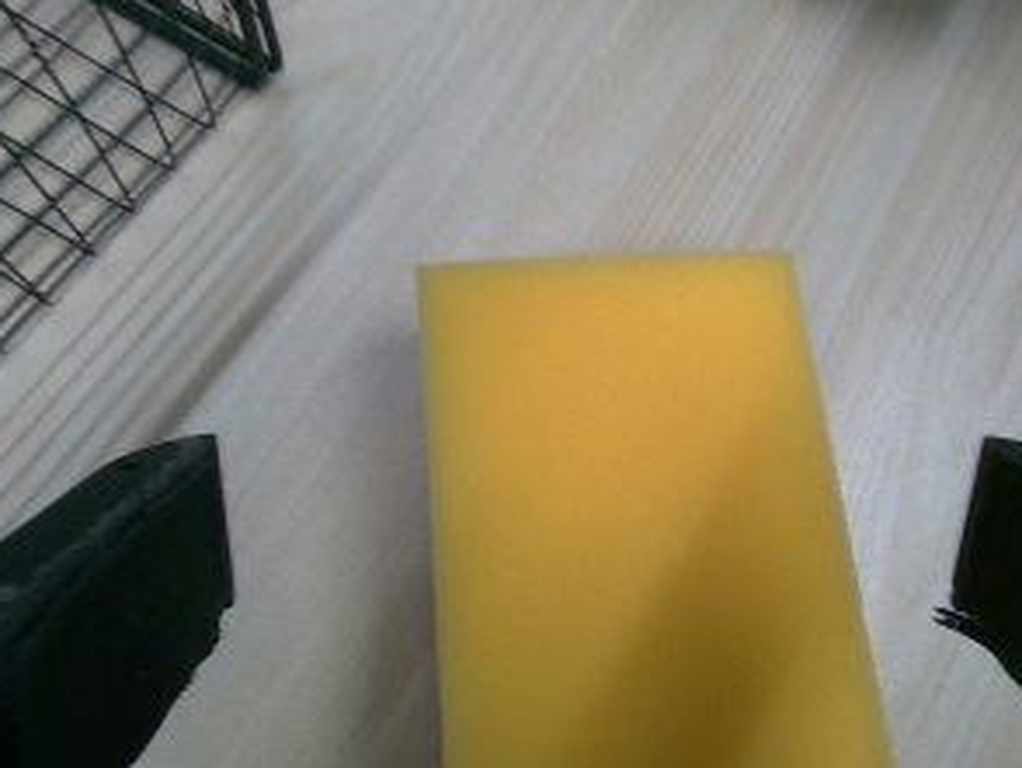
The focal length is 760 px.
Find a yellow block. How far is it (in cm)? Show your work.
Pixel: (662, 686)
Endpoints: (437, 557), (847, 535)
Span in pixels = √((847 - 437)² + (557 - 535)²) = 411 px
True span ≈ 6.6 cm
Depth = focal length · true span / span in pixels = 760 · 6.6 / 411 = 12.2 cm
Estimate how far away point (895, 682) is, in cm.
15.0
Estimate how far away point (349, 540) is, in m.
0.147
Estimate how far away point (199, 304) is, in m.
0.158
